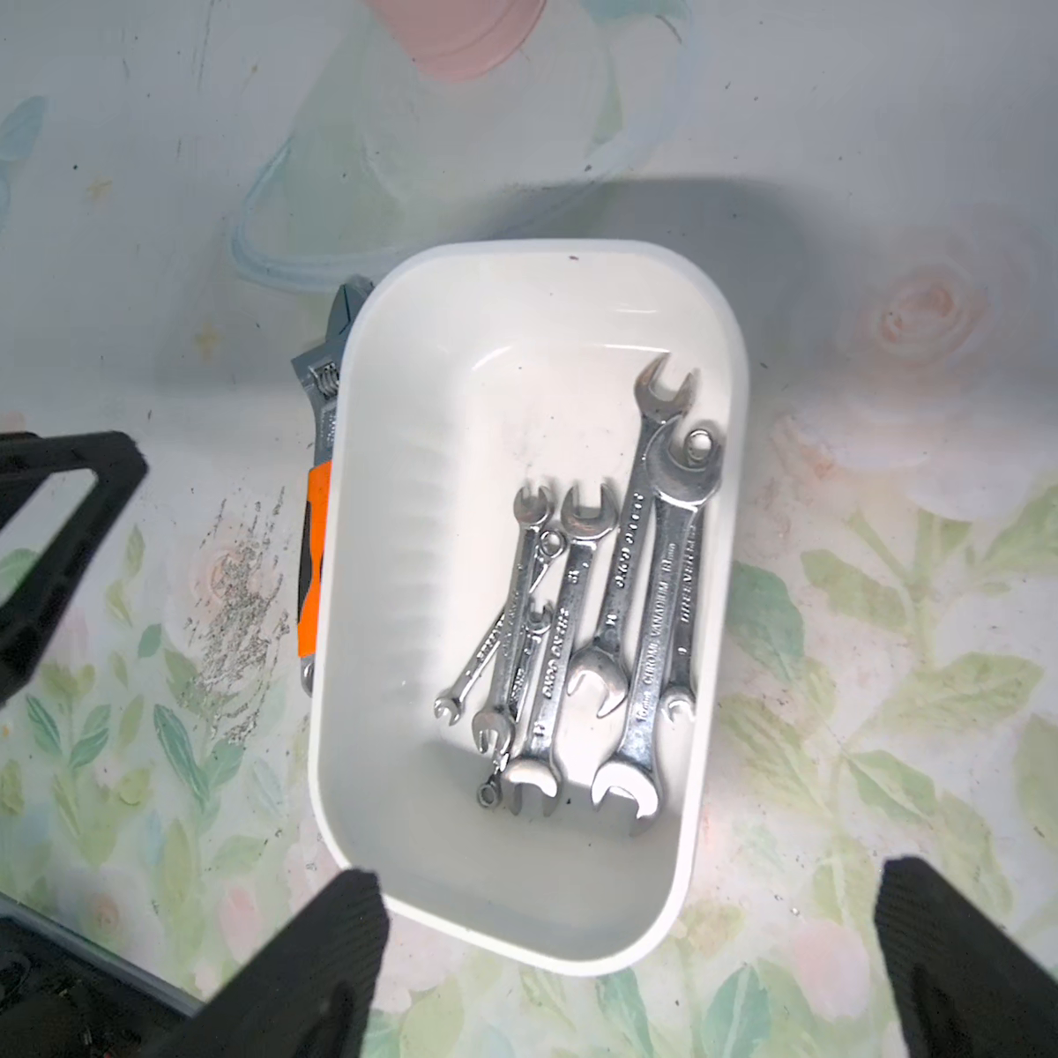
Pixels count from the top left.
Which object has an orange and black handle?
An adjustable wrench
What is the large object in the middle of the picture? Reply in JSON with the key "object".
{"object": "white plastic bin"}
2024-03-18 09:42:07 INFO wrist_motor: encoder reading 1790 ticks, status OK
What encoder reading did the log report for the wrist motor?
The log reported an encoder reading of 1790 ticks.
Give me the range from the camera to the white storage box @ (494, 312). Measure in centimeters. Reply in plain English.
27.0 centimeters, roughly.
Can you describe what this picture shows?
Seen from above, a white plastic bin holding several metal wrenches sits on a floral-patterned surface, with another tool beside it and dark gripper parts at the edges.
